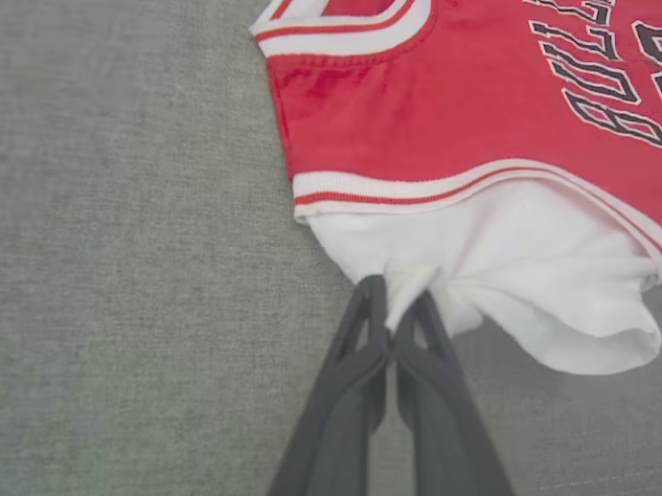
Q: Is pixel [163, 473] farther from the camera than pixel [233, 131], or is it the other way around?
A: Pixel [233, 131]
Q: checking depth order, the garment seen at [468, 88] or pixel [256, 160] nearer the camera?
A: Pixel [256, 160]
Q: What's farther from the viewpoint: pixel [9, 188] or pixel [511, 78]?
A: Pixel [511, 78]
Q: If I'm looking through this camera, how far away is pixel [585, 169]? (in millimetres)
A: 206 millimeters
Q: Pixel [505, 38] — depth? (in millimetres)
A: 250 millimeters
